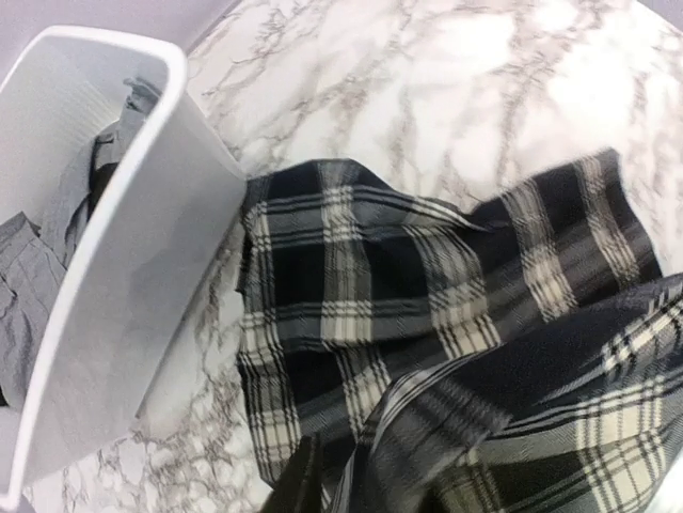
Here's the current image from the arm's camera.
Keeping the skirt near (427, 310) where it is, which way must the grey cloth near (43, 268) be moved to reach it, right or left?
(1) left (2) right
2
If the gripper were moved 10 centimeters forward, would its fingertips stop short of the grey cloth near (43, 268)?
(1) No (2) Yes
2
